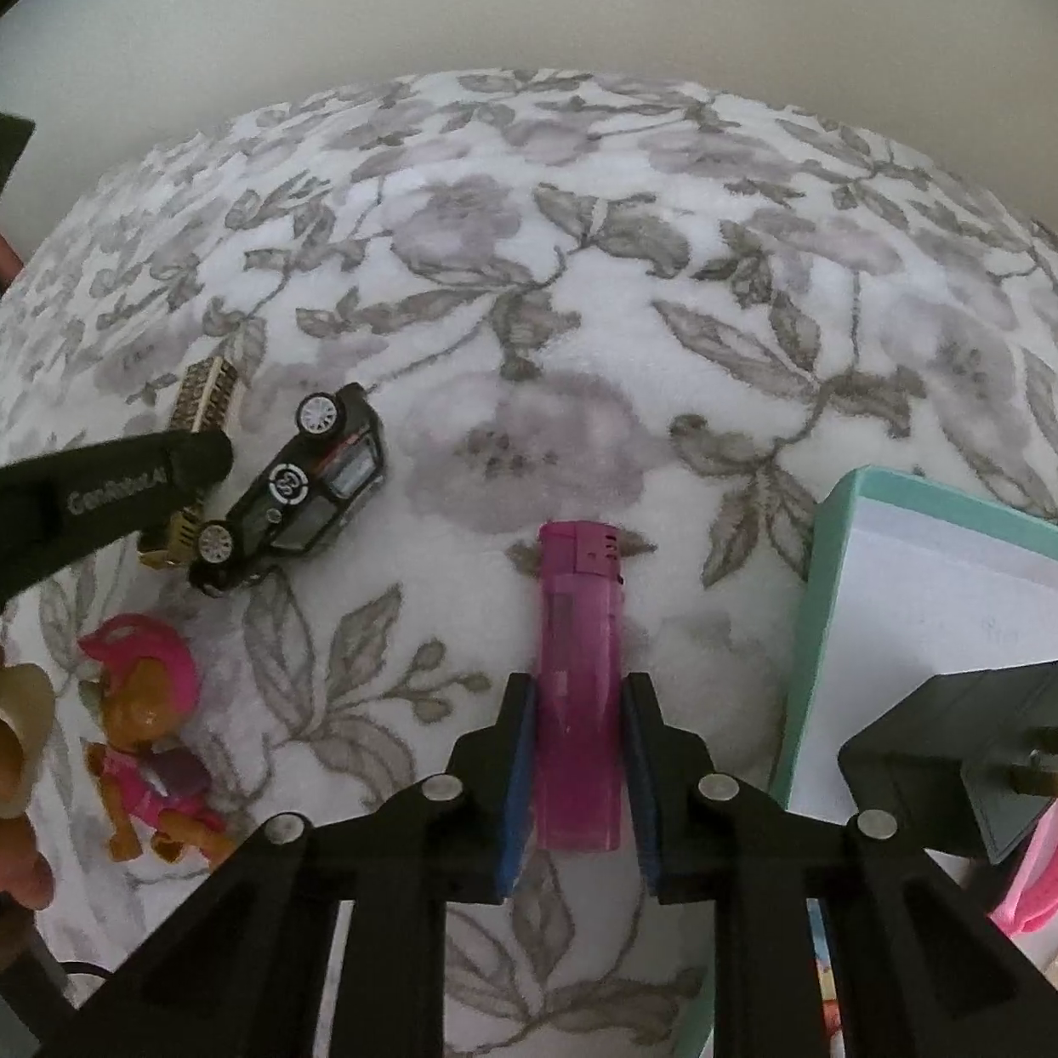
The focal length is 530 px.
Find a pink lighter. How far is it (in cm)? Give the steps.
Position in the image: (579, 685)
Edges: (537, 686), (620, 687)
Size in pixels = sqrt((620 - 537)^2 + (687 - 686)^2) = 83 px
Real size: about 1.9 cm
Distance = focal length * real size / size in pixels = 530 * 1.9 / 83 = 12.1 cm
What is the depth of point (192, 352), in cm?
17.8
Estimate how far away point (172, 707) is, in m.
0.111
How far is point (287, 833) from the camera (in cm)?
6.1
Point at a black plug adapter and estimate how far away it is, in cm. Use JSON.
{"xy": [981, 744], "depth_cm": 6.8}
